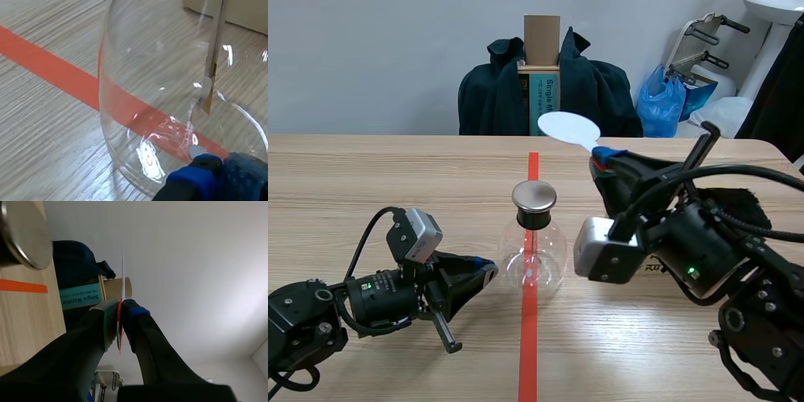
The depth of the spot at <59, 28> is twenty-seven centimetres.
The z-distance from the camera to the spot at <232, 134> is eighteen centimetres.
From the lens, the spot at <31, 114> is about twenty-one centimetres away.
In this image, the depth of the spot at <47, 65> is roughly twenty-four centimetres.
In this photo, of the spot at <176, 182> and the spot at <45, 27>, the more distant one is the spot at <45, 27>.
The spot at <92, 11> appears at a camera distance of twenty-eight centimetres.
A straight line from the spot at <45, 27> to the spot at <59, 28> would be one centimetre long.
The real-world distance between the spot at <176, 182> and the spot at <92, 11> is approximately twenty centimetres.
